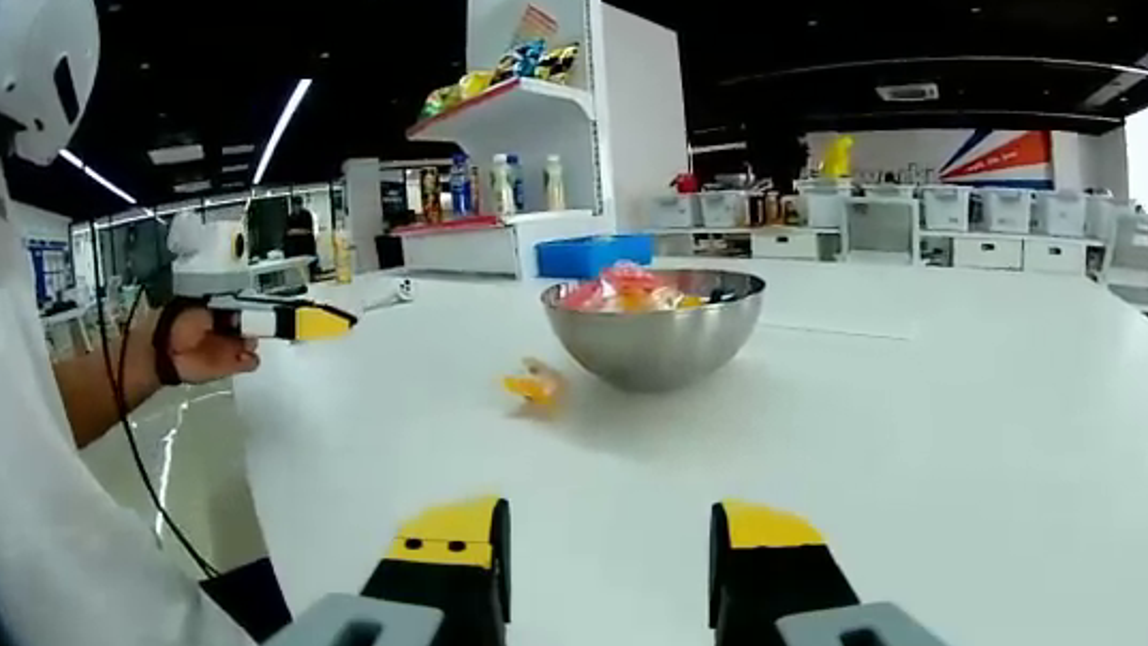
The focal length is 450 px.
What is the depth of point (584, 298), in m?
0.391
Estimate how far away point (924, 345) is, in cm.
42.3
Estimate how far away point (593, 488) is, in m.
0.251
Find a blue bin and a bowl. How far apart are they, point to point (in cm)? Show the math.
Blue bin: pixel (567, 257), depth ≈ 109.5 cm
Bowl: pixel (663, 349), depth ≈ 32.3 cm
Difference across the image ≈ 19.6 cm
Depth difference = 109.5 - 32.3 = 77.2 cm
Total distance = sqrt(difference across the image^2 + depth difference^2) = sqrt(19.6^2 + 77.2^2) = 79.6 cm
